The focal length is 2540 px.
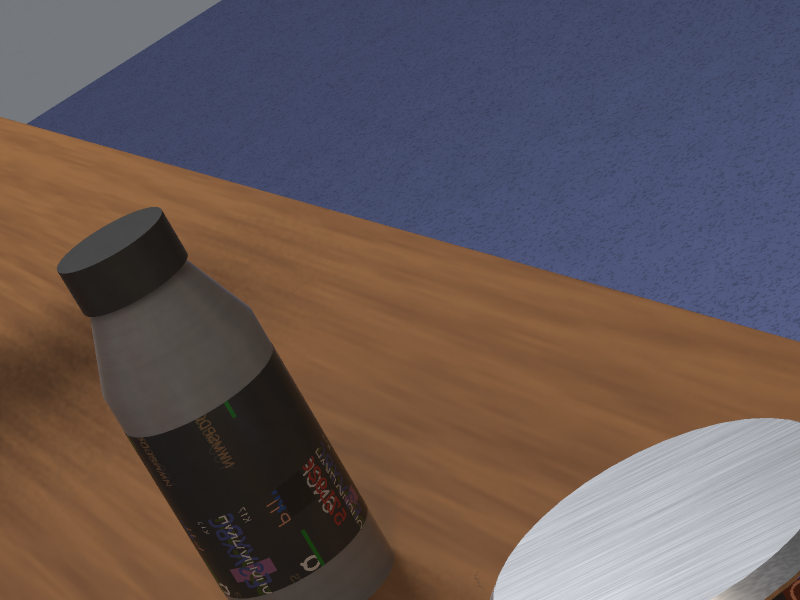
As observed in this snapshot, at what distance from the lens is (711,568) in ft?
1.628

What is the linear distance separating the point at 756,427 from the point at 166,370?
15.5cm

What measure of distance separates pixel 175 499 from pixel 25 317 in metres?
0.417

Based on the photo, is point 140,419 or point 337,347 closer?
point 140,419

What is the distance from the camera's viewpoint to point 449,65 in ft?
13.036

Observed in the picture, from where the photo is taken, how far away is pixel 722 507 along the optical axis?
0.516 metres

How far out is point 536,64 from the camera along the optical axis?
12.263 ft

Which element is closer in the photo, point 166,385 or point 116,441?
point 166,385

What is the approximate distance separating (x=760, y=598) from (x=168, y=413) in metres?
0.190

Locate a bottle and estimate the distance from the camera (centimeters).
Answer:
(221, 421), 62.4 centimeters

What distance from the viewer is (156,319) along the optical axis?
62.1 centimetres

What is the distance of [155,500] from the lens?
0.784 metres

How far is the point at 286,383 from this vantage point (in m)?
0.639

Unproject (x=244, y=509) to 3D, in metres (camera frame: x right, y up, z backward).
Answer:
(-0.039, -0.052, -0.632)

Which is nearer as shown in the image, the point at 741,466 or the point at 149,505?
the point at 741,466

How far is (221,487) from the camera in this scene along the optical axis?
63.0cm

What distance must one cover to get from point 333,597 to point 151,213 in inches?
4.23

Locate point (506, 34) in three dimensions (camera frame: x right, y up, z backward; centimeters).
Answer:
(16.7, 41.5, -396.7)
